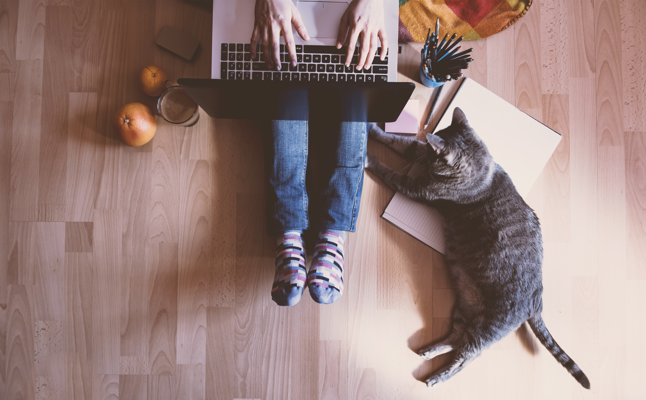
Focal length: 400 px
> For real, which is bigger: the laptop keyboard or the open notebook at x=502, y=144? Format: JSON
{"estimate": "open notebook"}
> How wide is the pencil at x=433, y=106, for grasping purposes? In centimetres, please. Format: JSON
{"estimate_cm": 0.8}
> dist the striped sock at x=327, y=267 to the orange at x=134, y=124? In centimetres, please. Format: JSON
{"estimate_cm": 43.5}
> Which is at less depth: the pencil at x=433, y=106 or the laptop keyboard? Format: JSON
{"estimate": "laptop keyboard"}
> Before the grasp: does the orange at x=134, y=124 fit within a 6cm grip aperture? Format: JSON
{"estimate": false}
